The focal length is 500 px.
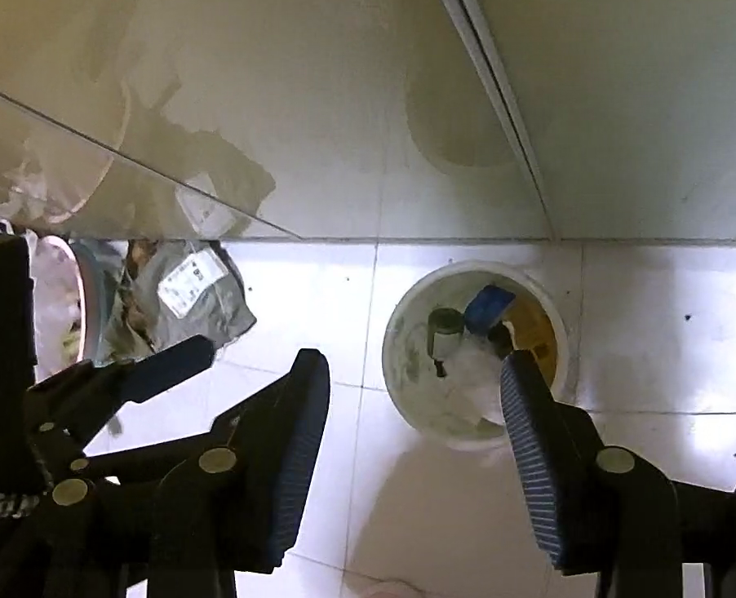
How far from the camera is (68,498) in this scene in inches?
2.72

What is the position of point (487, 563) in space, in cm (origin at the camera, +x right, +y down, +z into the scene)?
(14.8, 35.4, 58.7)

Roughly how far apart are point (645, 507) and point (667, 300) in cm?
56.3

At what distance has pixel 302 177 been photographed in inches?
16.07

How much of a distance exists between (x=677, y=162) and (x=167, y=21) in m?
0.30

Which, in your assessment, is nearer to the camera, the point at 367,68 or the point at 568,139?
the point at 367,68

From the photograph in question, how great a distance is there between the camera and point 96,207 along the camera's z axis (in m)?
0.62

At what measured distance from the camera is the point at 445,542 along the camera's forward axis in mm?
614

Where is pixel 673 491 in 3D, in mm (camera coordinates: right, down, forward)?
(47, 32, 65)

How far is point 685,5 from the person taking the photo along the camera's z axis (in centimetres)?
12.9

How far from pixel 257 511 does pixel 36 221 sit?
3.097 feet

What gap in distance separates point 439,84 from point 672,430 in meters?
0.51

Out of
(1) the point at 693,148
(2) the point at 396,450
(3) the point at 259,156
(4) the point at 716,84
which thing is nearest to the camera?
(4) the point at 716,84

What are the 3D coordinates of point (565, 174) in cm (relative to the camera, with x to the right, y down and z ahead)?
(13.9, -8.6, 32.9)

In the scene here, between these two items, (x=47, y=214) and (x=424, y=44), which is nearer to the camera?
(x=424, y=44)

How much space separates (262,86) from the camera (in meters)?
0.24

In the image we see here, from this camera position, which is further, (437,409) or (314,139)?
(437,409)

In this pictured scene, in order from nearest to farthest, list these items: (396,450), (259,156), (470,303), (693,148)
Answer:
(693,148) → (259,156) → (470,303) → (396,450)

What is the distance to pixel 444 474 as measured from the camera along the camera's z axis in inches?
24.66

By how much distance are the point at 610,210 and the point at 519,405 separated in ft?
1.20

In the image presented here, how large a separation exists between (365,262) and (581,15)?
1.856 ft

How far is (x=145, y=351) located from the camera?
32.13 inches

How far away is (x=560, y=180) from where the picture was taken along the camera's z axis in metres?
0.34
